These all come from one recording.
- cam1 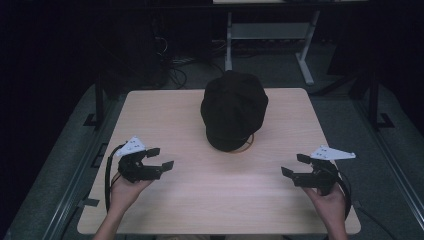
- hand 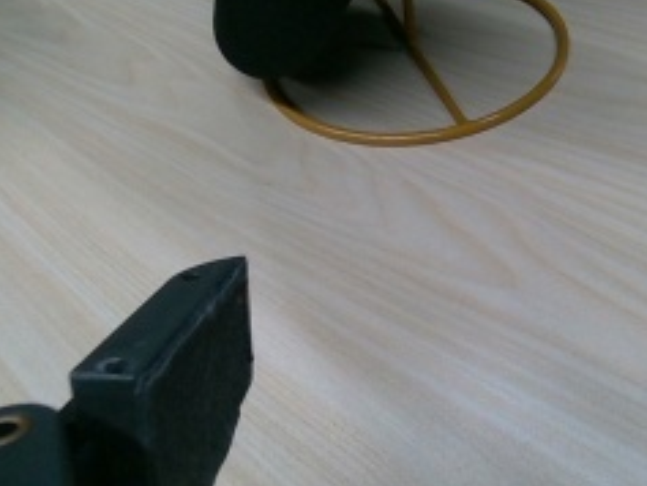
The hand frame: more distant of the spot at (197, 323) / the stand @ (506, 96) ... the stand @ (506, 96)
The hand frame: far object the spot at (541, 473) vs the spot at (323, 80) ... the spot at (323, 80)
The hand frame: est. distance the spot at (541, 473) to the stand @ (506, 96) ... 17.6 cm
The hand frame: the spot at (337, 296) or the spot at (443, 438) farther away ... the spot at (337, 296)
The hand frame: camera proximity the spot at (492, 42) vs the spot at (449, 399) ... the spot at (449, 399)
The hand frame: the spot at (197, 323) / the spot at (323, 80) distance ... 24.7 cm
